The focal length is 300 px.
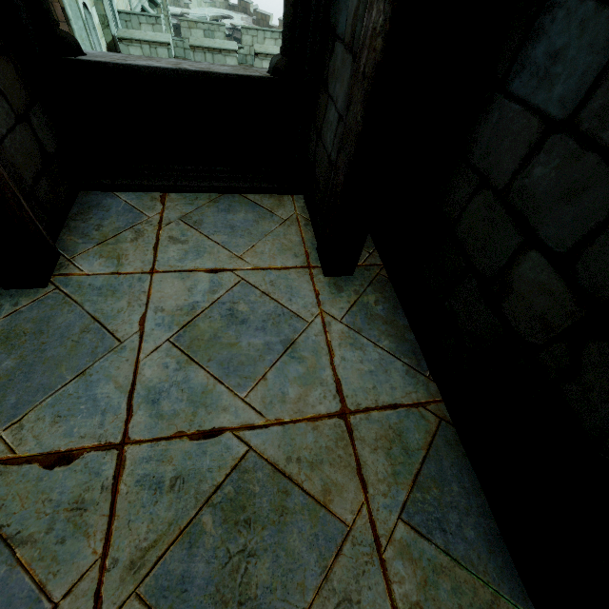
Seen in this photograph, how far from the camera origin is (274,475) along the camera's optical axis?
158 centimetres

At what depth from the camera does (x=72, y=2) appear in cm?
999

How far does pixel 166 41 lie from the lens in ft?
42.0

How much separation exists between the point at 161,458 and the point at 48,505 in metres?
0.49

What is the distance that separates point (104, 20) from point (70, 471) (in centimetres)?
1774

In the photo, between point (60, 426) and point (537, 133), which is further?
point (60, 426)

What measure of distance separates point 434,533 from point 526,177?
1.72 meters

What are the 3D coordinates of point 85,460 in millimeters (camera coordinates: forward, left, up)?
(1510, 1088, -771)

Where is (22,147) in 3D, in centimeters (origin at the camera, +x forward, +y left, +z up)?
(202, 187, 104)

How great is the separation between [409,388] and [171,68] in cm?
286

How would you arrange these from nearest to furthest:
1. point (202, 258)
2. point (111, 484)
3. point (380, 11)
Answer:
point (380, 11)
point (111, 484)
point (202, 258)

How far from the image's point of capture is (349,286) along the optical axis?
244 centimetres

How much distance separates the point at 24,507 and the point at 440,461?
6.75 ft

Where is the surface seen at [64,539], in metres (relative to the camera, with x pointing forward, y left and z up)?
(1.33, 1.05, -1.02)

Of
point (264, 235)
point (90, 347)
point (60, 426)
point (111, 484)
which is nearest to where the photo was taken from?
point (111, 484)

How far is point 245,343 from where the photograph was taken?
2018 millimetres

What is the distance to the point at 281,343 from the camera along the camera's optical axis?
6.73 ft

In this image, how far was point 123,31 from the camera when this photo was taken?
12.6 m

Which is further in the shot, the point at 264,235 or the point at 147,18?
the point at 147,18

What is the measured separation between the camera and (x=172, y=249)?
8.00 feet

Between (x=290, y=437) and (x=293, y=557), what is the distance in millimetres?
516

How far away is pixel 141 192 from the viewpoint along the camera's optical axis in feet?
9.27

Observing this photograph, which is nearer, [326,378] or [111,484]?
[111,484]
